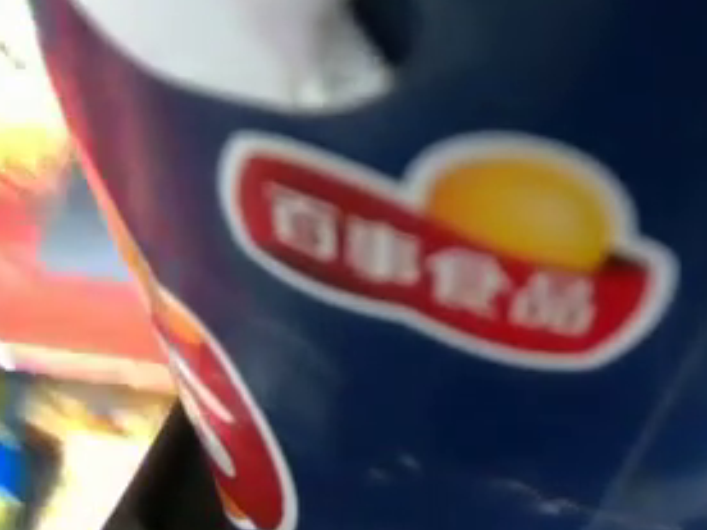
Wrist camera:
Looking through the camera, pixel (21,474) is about 61 centimeters away.
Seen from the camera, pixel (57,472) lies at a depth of 63 centimeters.
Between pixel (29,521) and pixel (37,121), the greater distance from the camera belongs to pixel (29,521).
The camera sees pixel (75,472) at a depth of 62 centimeters.
